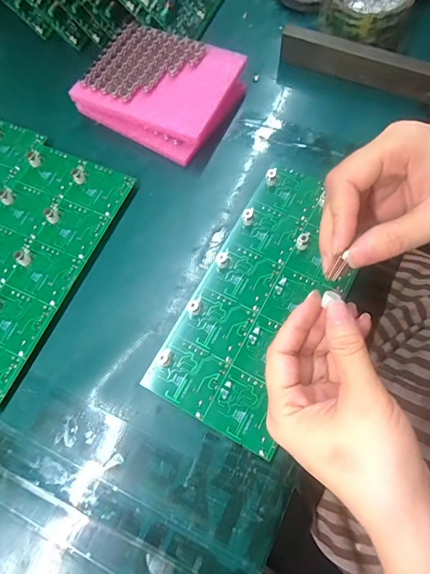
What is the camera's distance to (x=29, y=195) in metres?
0.35

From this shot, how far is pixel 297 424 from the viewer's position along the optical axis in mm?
200

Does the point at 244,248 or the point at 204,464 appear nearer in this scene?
the point at 204,464

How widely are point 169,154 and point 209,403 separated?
9.23 inches

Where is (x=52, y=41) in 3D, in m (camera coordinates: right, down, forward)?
(-0.188, -0.285, 0.434)

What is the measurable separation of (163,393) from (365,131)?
0.31 metres

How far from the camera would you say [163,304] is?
0.31 m

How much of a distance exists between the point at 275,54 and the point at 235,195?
186 mm

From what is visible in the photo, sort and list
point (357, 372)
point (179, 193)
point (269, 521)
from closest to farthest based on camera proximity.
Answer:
point (357, 372)
point (269, 521)
point (179, 193)

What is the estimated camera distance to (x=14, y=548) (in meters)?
0.25

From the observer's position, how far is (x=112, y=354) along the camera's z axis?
0.30 meters

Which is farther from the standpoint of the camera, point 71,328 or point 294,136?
point 294,136

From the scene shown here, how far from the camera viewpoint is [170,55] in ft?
1.21

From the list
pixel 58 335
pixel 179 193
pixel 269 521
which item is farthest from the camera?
pixel 179 193

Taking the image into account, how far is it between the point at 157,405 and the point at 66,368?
3.12 inches

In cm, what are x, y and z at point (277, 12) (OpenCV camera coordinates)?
(7.2, -31.9, 43.3)

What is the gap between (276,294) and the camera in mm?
302

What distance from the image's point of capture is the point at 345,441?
0.18m

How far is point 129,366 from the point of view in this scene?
295mm

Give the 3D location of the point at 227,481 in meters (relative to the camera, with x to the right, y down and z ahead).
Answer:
(0.009, 0.136, 0.262)

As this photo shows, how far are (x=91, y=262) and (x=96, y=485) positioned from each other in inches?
6.92

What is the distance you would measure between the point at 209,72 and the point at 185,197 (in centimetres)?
12.8

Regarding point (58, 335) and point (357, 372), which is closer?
point (357, 372)
